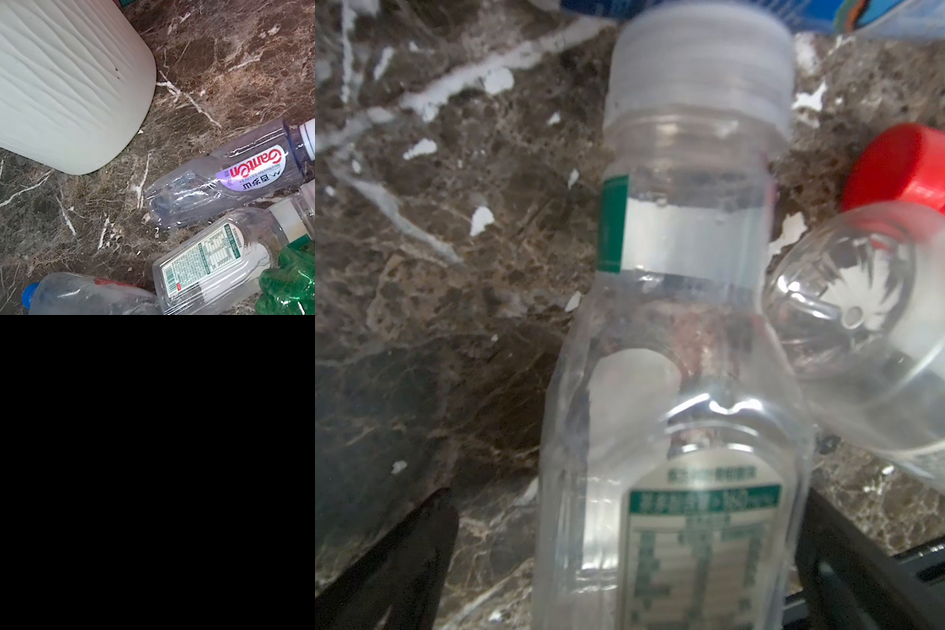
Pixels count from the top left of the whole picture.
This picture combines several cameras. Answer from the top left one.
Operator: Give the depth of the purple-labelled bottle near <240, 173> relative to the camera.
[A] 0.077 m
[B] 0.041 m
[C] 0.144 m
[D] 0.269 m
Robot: D
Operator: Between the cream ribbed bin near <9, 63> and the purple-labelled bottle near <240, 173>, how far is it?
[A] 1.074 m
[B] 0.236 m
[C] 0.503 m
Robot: B
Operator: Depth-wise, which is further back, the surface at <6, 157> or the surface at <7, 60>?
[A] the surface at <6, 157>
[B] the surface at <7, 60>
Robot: A
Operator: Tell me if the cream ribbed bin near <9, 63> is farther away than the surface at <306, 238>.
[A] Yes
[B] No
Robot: A
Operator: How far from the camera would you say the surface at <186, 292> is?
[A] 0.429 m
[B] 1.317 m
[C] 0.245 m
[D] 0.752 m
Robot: C
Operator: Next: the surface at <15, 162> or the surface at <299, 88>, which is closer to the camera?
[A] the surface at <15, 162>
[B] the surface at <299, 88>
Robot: B
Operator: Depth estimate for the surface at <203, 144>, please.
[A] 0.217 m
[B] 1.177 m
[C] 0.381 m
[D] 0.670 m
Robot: C
